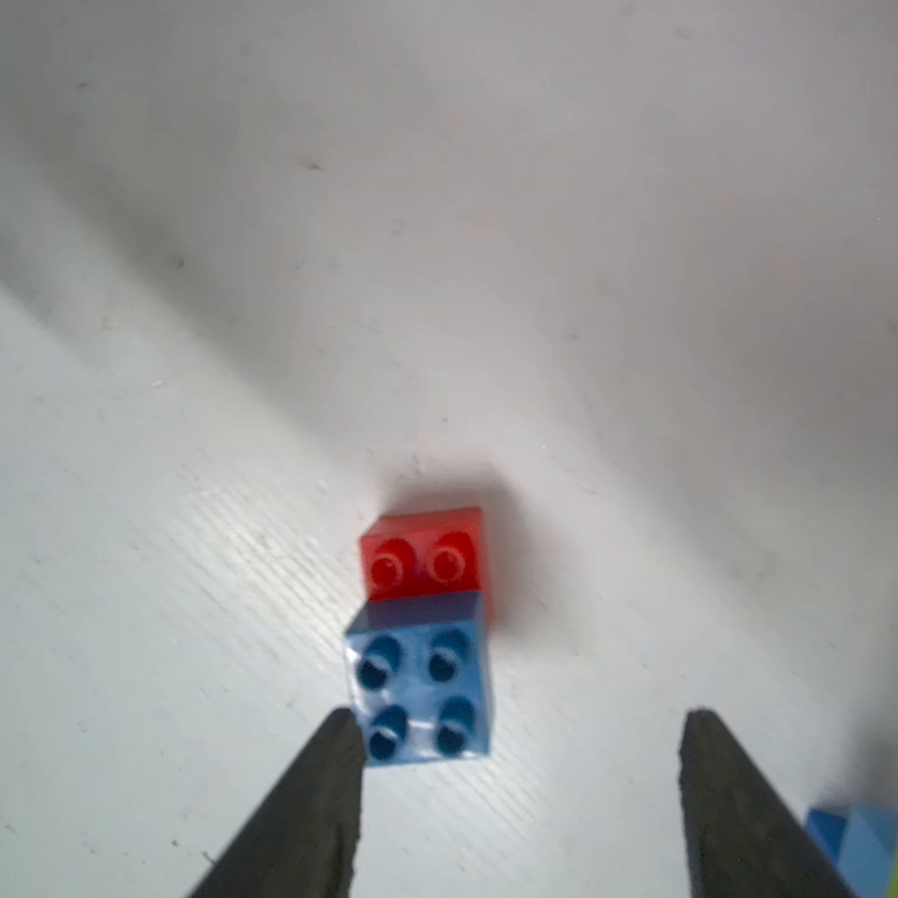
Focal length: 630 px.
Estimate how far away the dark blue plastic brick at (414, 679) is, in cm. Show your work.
Real size ≈ 3.2 cm
Opposite edges: (349, 685), (487, 673)
Size in the image = √((487 - 349)² + (685 - 673)²) = 139 px
Depth = focal length · real size / size in the image = 630 · 3.2 / 139 = 14.5 cm
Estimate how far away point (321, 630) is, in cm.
18.4
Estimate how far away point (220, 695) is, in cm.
18.7
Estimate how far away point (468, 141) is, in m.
0.17
